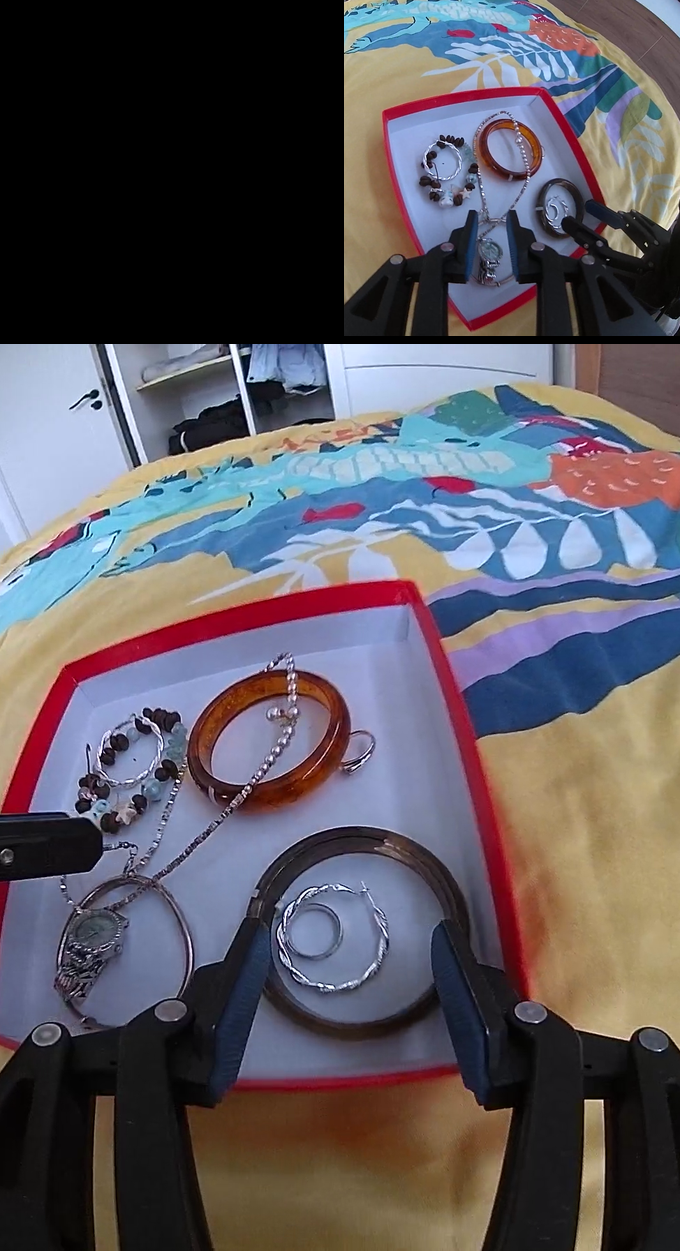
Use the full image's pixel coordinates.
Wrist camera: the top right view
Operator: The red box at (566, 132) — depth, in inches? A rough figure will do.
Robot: 8
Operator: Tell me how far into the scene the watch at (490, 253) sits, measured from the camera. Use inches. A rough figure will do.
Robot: 6
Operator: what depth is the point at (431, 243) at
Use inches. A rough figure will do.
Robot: 5
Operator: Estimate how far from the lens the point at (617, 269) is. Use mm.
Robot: 97
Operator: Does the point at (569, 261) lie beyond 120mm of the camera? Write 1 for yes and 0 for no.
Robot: 0
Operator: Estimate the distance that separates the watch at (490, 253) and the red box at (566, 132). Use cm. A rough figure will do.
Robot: 17
